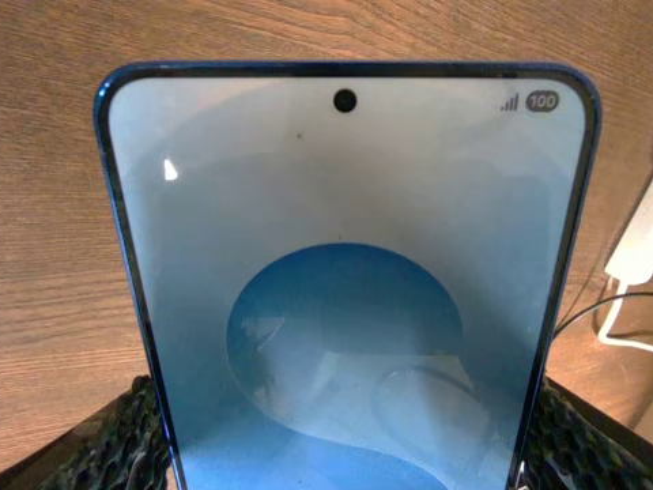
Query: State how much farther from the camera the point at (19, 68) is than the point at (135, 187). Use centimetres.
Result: 11.1
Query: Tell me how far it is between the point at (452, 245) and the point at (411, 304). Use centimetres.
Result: 1.3
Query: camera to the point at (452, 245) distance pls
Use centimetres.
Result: 7.1
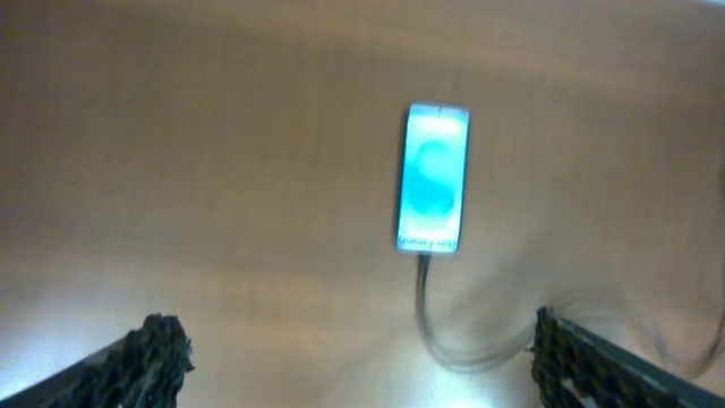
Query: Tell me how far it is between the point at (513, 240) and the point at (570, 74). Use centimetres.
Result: 22.3
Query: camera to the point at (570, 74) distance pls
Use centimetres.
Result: 46.1
